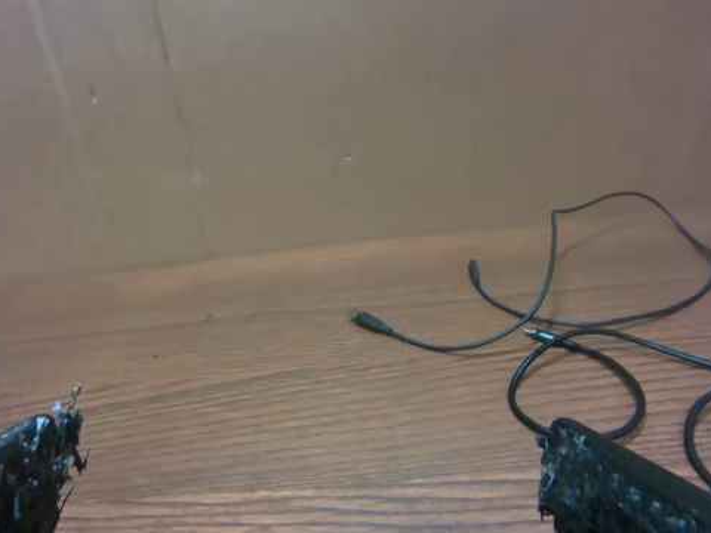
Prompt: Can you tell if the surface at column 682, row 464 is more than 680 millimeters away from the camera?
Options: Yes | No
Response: No

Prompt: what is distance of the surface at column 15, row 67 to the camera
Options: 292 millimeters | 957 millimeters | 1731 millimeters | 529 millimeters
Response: 529 millimeters

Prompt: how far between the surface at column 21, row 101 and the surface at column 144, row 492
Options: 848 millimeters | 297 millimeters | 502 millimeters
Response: 502 millimeters

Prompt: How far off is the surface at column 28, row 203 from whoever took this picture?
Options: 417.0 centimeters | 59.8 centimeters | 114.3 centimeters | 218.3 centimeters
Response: 59.8 centimeters

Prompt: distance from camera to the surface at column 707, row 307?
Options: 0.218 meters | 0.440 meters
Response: 0.440 meters

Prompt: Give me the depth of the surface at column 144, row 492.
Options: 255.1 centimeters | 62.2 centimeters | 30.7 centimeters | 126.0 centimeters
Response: 30.7 centimeters

